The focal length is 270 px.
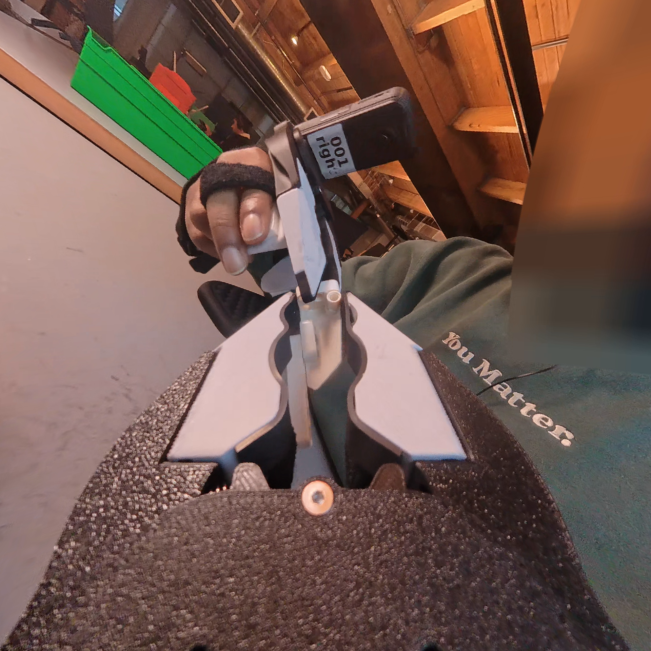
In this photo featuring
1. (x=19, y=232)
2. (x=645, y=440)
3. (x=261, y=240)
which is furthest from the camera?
(x=19, y=232)

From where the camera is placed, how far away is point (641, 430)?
0.187 meters

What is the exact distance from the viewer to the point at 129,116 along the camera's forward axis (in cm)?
55.1

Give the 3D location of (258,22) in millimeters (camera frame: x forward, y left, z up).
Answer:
(4895, 1206, 5430)

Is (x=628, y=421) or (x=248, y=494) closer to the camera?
(x=248, y=494)

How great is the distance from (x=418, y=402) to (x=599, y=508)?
20.4cm

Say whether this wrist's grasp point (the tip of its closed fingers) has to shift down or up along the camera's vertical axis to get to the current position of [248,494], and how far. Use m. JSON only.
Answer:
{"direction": "down", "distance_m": 0.047}

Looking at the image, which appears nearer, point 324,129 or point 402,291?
point 324,129

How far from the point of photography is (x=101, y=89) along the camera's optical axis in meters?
0.518

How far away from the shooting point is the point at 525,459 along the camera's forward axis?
63mm

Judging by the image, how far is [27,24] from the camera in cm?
65.5

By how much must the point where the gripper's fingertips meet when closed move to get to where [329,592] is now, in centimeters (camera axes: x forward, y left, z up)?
(-11.1, -0.1, -5.5)

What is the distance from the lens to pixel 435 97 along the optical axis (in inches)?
141.44

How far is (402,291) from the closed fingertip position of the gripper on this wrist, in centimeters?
22.4

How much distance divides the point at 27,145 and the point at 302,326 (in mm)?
432

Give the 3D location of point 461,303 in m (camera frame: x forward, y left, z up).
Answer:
(0.316, -0.158, 0.026)

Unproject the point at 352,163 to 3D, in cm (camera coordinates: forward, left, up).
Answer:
(23.1, -2.2, 13.7)

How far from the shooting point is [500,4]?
6.901 feet

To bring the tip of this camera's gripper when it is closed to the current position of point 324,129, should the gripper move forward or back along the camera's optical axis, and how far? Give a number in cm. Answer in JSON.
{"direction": "forward", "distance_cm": 6.0}

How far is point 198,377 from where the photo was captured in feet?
0.267

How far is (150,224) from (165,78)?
2.910 m

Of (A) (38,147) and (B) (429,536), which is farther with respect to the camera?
(A) (38,147)

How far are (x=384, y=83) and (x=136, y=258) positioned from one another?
4585 millimetres

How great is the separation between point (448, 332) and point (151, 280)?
323mm

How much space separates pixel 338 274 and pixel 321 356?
6.5cm

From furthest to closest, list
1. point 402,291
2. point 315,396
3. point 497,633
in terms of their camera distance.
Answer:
point 402,291
point 315,396
point 497,633

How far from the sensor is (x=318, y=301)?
0.471 ft
